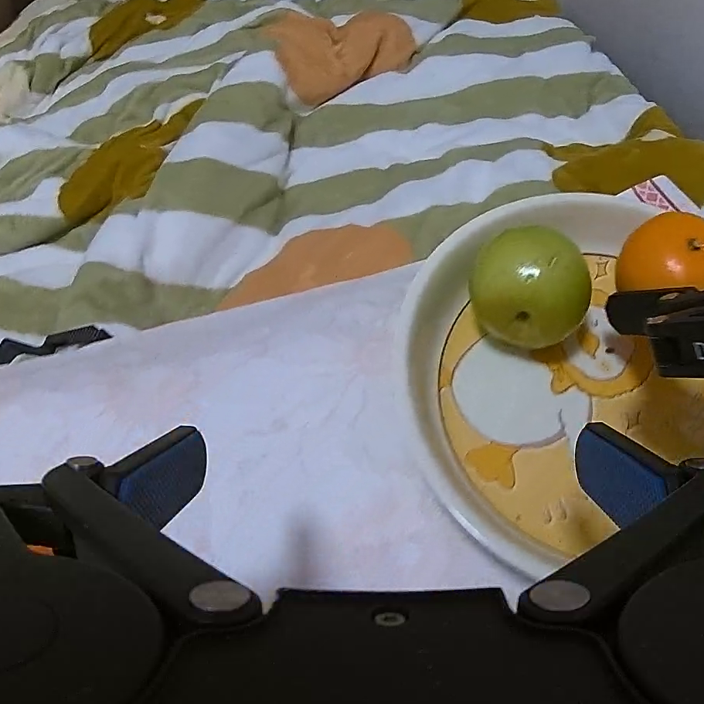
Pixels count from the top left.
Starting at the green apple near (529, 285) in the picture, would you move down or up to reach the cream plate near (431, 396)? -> Down
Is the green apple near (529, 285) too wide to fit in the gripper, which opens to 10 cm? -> No
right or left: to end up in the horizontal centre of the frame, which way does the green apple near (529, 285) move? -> Left
